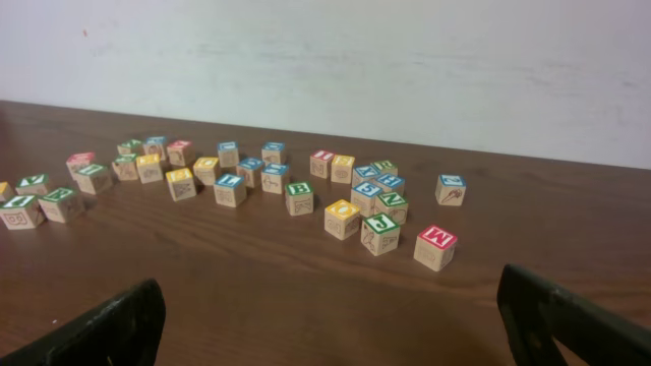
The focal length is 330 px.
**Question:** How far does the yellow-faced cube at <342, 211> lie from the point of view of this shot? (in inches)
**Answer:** 14.7

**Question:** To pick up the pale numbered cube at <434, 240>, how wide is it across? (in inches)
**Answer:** 1.5

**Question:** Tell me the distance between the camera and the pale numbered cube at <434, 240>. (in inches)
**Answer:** 13.0

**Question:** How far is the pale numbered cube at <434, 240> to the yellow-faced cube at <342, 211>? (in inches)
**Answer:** 4.1

